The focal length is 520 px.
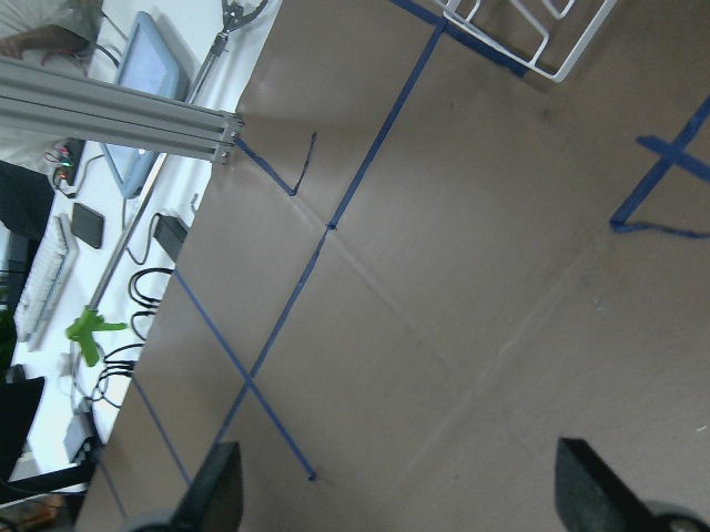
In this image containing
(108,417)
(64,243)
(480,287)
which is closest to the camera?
(480,287)

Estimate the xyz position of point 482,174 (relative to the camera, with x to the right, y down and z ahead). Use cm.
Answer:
(11.1, -8.2, 46.1)

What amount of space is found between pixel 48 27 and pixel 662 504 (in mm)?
1580

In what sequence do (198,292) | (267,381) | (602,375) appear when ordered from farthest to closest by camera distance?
1. (198,292)
2. (267,381)
3. (602,375)

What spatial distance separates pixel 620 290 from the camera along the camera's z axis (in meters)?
0.388

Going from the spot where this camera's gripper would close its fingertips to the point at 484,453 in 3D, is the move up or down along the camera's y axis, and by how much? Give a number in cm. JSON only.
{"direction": "down", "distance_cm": 11.1}

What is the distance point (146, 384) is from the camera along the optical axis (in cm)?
87.2

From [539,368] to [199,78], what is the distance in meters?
0.688

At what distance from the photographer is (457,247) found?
0.478 meters

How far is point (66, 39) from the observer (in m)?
1.288

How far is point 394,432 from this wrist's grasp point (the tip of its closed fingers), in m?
0.387

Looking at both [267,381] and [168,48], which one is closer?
[267,381]

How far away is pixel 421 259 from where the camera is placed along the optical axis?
505 mm

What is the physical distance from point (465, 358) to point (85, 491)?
103.6cm

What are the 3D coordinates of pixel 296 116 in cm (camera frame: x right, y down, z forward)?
(-7.3, -17.9, 61.8)

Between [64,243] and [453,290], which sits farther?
[64,243]

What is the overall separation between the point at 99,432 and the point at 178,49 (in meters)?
0.839

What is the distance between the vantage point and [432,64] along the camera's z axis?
19.44 inches

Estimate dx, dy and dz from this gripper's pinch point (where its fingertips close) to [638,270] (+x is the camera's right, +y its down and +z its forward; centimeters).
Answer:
(19.5, -5.4, 21.9)

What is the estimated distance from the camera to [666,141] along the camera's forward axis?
36.6cm

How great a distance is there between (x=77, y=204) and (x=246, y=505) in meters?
0.858

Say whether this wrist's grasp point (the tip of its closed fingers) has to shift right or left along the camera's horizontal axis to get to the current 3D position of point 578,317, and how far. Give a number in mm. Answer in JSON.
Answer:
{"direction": "right", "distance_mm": 163}

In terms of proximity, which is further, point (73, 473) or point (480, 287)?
point (73, 473)

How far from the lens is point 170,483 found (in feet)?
2.721

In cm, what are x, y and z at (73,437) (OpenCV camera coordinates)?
(-66.7, 40.3, 120.9)

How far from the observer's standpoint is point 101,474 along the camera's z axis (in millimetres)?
1001

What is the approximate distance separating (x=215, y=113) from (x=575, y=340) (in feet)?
1.627
